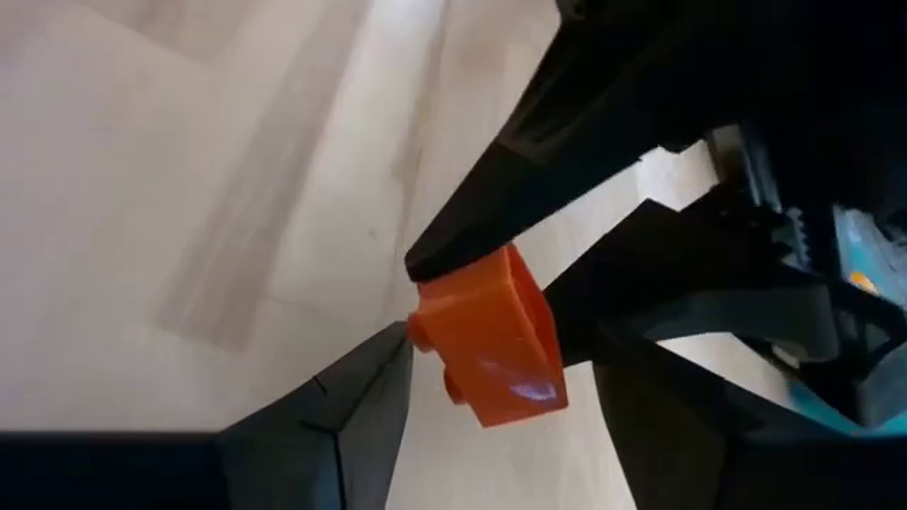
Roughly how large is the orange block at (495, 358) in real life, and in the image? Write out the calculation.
Physical span ≈ 3.4 cm
Edges: (456, 271), (523, 418)
Span in the image = sqrt((523 - 456)^2 + (418 - 271)^2) = 162 px
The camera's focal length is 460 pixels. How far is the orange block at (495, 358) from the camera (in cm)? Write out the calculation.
Depth = focal length * physical span / span in the image = 460 * 3.4 / 162 = 9.7 cm
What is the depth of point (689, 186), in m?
0.429
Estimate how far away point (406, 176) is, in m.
0.217
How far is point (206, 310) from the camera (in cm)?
14.3
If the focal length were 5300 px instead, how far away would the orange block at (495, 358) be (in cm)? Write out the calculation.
Depth = focal length * physical span / span in the image = 5300 * 3.4 / 162 = 111.2 cm
